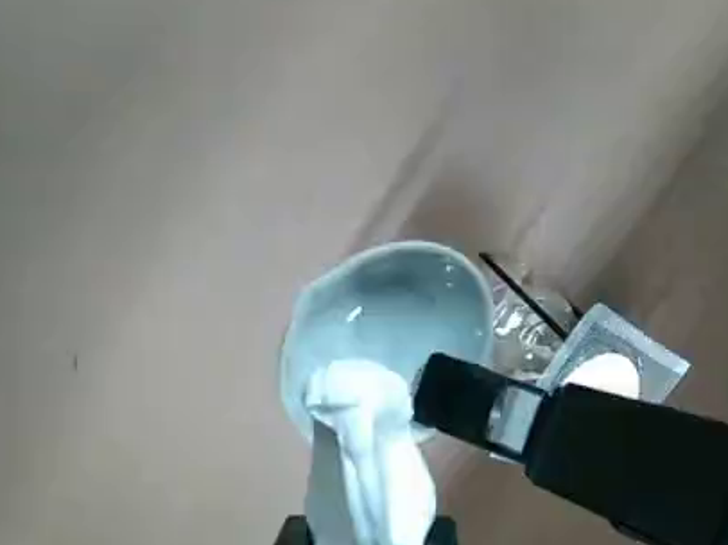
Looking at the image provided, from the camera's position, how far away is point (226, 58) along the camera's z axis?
417 millimetres

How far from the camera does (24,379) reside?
0.44 m

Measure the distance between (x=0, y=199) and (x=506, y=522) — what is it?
0.52 metres

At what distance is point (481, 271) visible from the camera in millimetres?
540

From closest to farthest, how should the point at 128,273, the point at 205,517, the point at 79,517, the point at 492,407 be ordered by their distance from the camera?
the point at 492,407, the point at 128,273, the point at 79,517, the point at 205,517

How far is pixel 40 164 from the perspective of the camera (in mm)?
401

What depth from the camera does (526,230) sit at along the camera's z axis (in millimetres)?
540

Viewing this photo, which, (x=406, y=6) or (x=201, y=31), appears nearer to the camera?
(x=201, y=31)

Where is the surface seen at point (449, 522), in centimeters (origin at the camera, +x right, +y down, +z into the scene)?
(1.8, 5.3, 14.4)

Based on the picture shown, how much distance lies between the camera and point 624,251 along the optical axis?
586 mm

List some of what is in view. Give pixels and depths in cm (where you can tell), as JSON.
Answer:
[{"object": "modeling clay sample", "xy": [370, 520], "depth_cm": 13.0}, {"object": "crucible", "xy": [398, 321]}]

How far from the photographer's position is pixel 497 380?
266 millimetres

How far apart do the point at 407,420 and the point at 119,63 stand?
12.86 inches

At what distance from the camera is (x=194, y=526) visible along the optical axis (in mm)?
529

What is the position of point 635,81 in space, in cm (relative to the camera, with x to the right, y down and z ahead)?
(20.7, -14.5, 52.8)

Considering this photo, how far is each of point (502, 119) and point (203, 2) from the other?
21.3cm

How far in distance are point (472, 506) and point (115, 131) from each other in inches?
17.54

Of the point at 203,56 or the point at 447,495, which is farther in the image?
the point at 447,495
